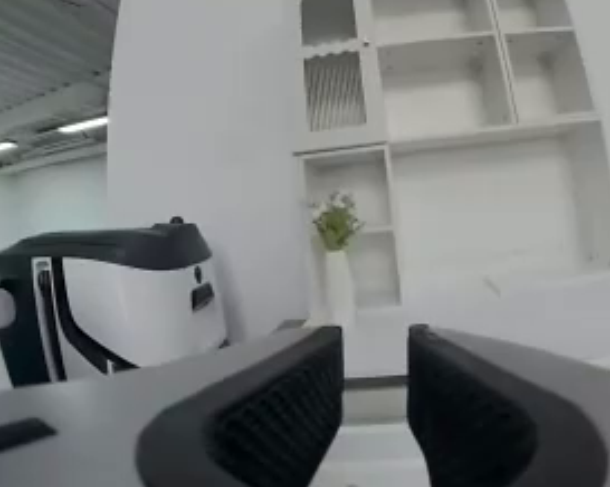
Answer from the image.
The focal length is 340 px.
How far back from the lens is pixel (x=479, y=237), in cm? 112.4
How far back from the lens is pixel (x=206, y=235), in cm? 140.0
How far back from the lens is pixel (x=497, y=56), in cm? 82.1
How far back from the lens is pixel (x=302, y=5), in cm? 94.2
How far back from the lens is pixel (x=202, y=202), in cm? 138.9
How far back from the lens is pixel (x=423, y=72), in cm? 108.8
